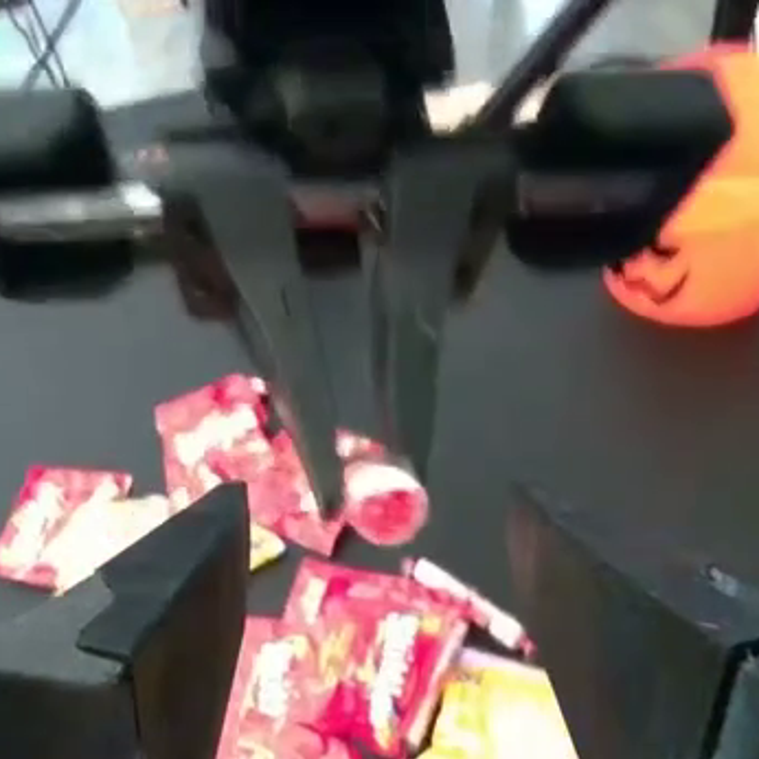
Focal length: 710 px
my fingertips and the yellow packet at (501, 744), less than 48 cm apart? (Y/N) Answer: Y
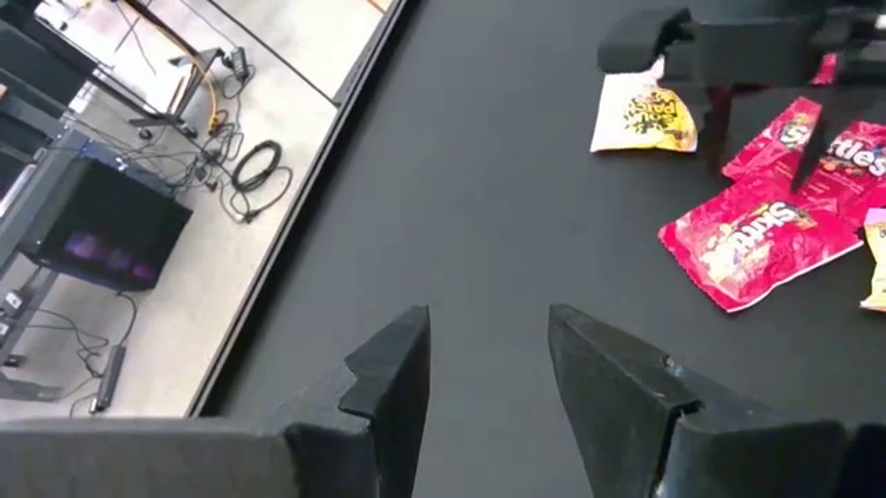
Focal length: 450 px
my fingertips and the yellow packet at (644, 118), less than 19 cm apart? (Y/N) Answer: N
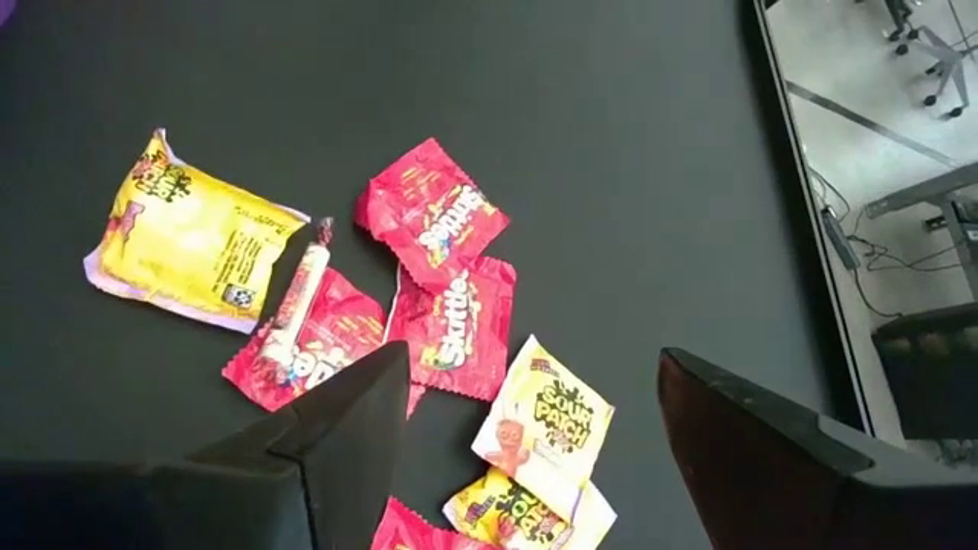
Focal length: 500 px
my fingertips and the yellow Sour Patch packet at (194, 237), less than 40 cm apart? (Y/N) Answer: Y
